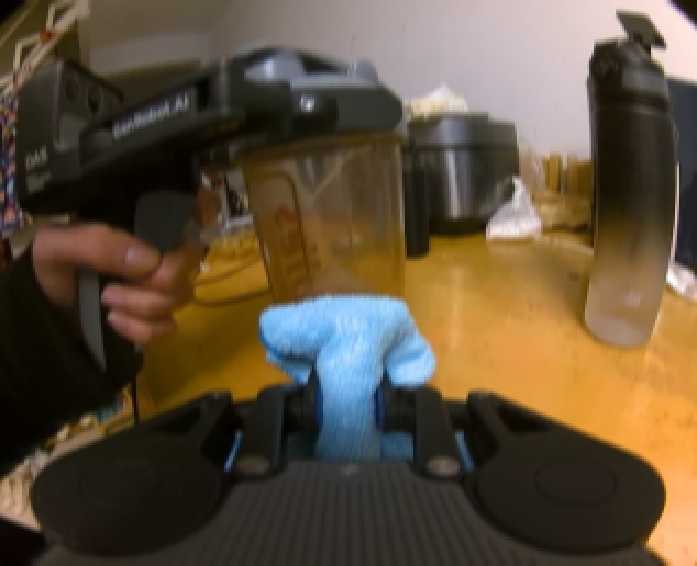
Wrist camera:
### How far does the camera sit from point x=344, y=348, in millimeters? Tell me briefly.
I'd estimate 105mm.

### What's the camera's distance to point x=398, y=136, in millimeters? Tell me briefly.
I'd estimate 137mm.

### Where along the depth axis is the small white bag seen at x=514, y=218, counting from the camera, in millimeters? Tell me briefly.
About 505mm.

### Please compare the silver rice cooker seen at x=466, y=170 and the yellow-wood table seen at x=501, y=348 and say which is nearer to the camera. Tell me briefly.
I'd say the yellow-wood table.

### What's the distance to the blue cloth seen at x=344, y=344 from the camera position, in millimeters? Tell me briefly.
Looks like 106mm.

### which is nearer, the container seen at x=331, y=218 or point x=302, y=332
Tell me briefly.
That would be point x=302, y=332.

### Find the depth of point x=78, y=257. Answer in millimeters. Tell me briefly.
Estimated at 124mm.

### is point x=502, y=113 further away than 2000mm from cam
no

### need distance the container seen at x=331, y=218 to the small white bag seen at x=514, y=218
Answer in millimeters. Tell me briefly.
About 478mm.

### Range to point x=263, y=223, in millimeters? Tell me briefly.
About 159mm from the camera.

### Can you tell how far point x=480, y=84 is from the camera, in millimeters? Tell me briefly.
It's about 798mm away.

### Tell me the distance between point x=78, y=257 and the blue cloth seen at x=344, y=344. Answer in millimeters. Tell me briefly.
That's roughly 142mm.

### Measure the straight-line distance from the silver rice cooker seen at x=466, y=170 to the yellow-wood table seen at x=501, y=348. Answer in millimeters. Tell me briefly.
I'd say 358mm.

